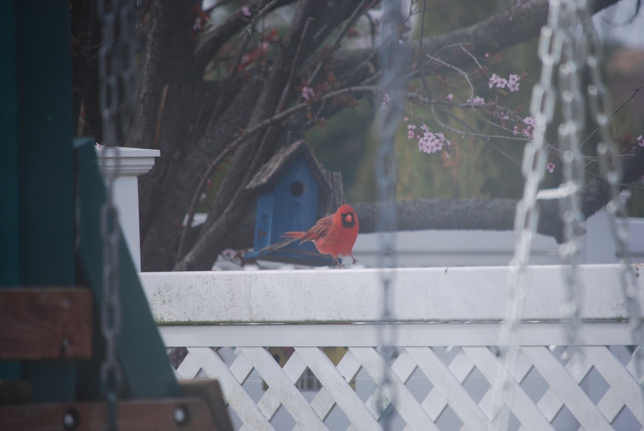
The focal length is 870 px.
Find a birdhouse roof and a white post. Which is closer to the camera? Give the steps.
Birdhouse roof: at (283, 165), depth ≈ 207.3 cm
White post: at (129, 190), depth ≈ 162.8 cm
Depths: 162.8 < 207.3
Answer: white post
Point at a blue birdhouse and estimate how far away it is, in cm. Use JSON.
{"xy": [290, 205], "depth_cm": 206.8}
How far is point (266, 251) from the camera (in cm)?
208.3
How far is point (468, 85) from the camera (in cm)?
215.3
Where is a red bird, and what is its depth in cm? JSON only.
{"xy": [333, 234], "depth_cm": 183.4}
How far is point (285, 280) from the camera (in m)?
1.394
